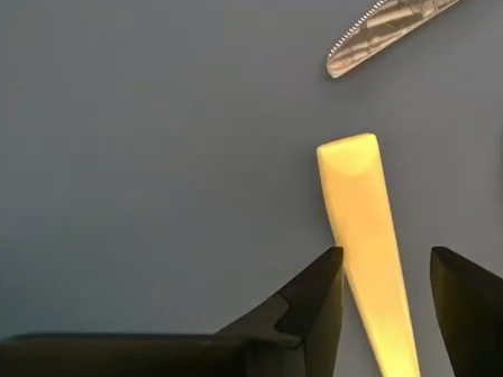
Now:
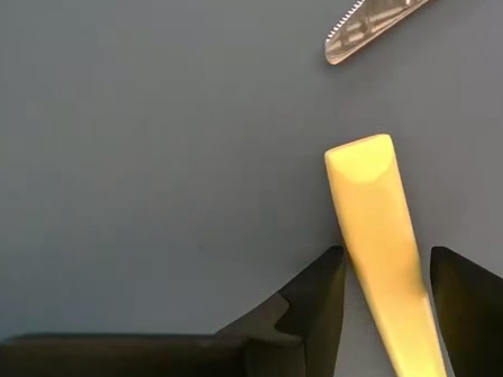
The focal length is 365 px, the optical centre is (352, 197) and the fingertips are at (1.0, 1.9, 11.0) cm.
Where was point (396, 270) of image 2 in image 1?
[378, 262]
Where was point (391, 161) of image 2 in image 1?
[376, 158]
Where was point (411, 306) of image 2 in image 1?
[391, 298]
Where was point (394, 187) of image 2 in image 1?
[378, 183]
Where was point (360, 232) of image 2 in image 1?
[348, 222]
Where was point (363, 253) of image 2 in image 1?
[349, 240]
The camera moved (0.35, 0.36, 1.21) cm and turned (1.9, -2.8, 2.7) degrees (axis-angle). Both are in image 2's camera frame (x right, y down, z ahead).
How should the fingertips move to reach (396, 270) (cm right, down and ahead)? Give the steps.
Match in image 1: (378, 262)
Lens distortion: small
Corrected for the turn = (378, 262) rotated by (-1.9, 2.8, -2.7) degrees = (400, 273)
Parallax in x = 400 - 396 = 4 px, too small to triangulate
Depth by eye: about 9.8 cm
Right of the camera = (x - centre x) * depth / focal length = (396 - 352) * 9.8 / 365 = 1.2 cm
Down from the camera = (y - centre y) * depth / focal length = (270 - 197) * 9.8 / 365 = 2.0 cm
From the fingertips = (right, down, depth) - fingertips = (1.2, 2.0, 9.8) - (1.0, 1.9, 11.0) = (0.2, 0.1, -1.2) cm
Is that point where the fingertips would close? yes
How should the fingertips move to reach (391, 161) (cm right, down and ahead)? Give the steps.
Match in image 1: (376, 158)
Lens distortion: small
Corrected for the turn = (376, 158) rotated by (-1.9, 2.8, -2.7) degrees = (392, 169)
Parallax in y = 169 - 161 = 8 px, too small to triangulate
Depth by eye: about 9.3 cm
Right of the camera = (x - centre x) * depth / focal length = (391 - 352) * 9.3 / 365 = 1.0 cm
Down from the camera = (y - centre y) * depth / focal length = (161 - 197) * 9.3 / 365 = -0.9 cm
From the fingertips = (right, down, depth) - fingertips = (1.0, -0.9, 9.3) - (1.0, 1.9, 11.0) = (0.0, -2.8, -1.7) cm
Is that point where the fingertips would close? no
